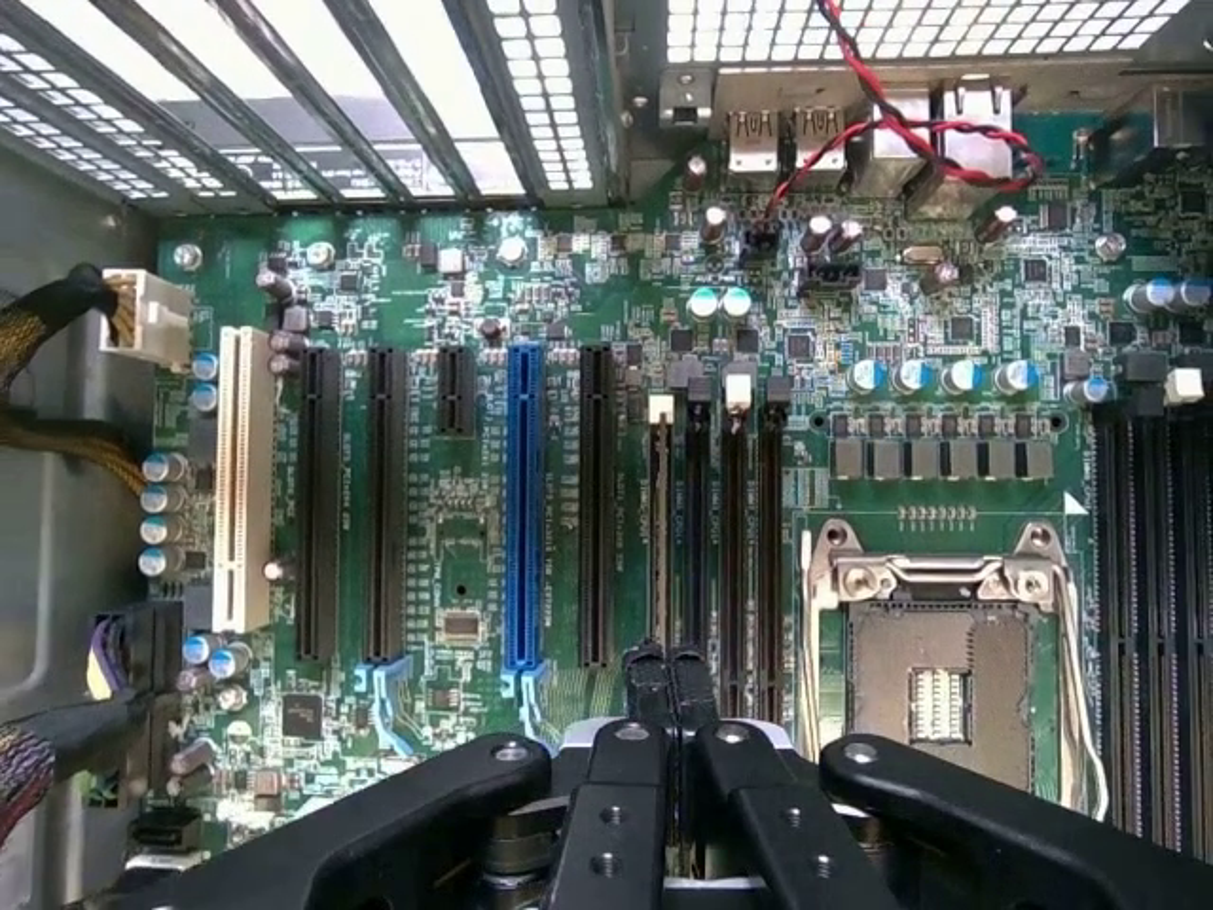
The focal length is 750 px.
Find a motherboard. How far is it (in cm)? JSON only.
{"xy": [489, 450], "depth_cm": 21.8}
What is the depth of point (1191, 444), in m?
0.20
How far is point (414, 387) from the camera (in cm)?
22.0
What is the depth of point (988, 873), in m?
0.09
